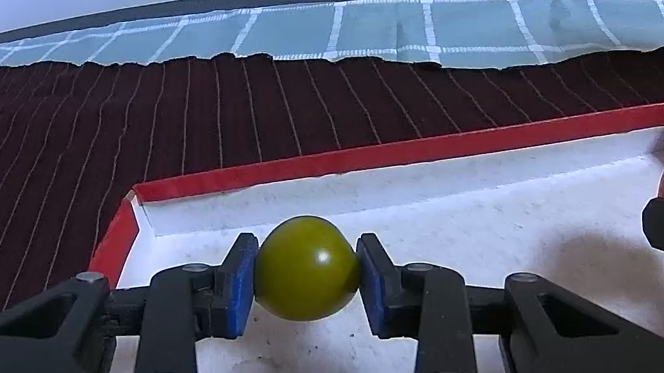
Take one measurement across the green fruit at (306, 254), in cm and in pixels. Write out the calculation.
Actual span: about 3.1 cm
Opposite edges: (306, 216), (306, 320)
Span in pixels = 320 - 216 = 104 px
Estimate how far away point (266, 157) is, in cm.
28.9
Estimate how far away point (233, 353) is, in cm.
17.8
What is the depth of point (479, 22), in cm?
42.1
